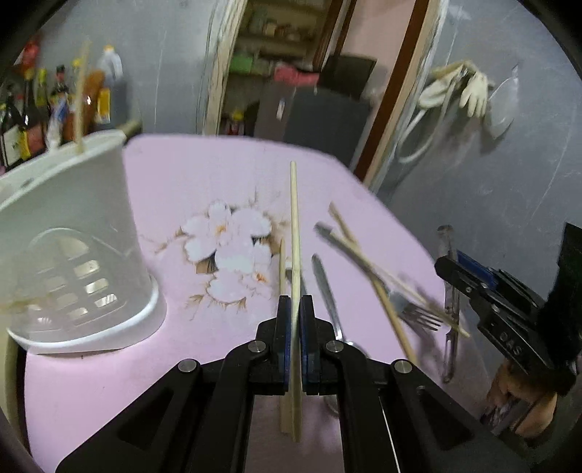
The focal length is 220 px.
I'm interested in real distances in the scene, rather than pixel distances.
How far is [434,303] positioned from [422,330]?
0.055 m

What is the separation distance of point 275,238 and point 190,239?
92 millimetres

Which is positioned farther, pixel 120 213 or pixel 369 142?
pixel 369 142

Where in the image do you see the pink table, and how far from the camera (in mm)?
(182,175), 286 mm

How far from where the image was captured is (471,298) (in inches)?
4.83

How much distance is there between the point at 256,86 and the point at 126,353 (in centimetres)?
197.0

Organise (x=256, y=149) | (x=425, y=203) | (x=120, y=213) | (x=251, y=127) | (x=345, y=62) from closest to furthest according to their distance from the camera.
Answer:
(x=120, y=213) < (x=256, y=149) < (x=425, y=203) < (x=345, y=62) < (x=251, y=127)

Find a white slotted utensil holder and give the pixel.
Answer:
(73, 218)

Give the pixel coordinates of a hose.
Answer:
(445,105)

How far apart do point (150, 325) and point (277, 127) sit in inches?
45.68

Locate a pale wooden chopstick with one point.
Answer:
(295, 218)

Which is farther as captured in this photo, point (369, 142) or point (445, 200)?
point (369, 142)

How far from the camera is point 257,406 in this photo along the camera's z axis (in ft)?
0.387

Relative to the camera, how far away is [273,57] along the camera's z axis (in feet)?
4.287

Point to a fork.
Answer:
(418, 313)

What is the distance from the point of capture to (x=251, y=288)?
186mm

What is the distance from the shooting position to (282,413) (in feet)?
0.385

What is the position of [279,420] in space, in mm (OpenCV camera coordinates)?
(-9, 115, 114)

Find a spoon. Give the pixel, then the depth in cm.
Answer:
(326, 287), 21.1 cm

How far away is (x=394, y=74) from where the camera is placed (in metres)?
0.673

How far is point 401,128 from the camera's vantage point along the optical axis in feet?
2.478

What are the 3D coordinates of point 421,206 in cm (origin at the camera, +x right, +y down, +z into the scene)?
(54.5, -16.6, 82.4)

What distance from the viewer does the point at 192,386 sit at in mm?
56
